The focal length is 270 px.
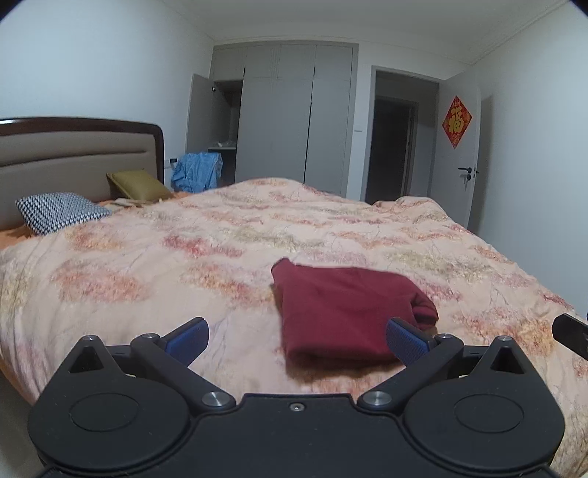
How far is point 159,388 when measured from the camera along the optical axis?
2.32 inches

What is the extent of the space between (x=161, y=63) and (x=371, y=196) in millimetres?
3583

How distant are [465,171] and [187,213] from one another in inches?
91.25

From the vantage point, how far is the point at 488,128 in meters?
2.104

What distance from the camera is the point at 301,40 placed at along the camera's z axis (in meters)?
2.512

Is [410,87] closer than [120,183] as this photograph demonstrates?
No

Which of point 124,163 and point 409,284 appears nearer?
point 409,284

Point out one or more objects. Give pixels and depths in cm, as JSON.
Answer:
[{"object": "floral bedspread", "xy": [228, 250], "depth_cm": 68.7}, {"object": "headboard", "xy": [74, 154], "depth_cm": 112.8}, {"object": "dark red garment", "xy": [342, 313], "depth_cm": 39.0}, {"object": "blue garment", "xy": [199, 171], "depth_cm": 259.4}, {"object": "olive cushion", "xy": [138, 184], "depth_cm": 156.0}, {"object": "open doorway", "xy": [393, 147], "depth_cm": 419.7}]

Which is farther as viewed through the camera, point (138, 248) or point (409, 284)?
point (138, 248)

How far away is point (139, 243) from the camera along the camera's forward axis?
651 millimetres

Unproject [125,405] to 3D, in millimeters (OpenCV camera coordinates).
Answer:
(-42, 37, 49)

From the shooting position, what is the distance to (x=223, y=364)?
30.6cm

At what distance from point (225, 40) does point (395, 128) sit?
2.998 m

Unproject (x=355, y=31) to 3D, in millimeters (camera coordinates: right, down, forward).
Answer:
(641, -2517, 2336)

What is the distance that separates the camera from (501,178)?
1.974 meters

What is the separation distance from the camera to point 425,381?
0.068 metres

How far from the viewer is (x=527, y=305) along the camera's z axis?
48.2 centimetres

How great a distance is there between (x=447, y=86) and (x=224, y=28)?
8.822 feet
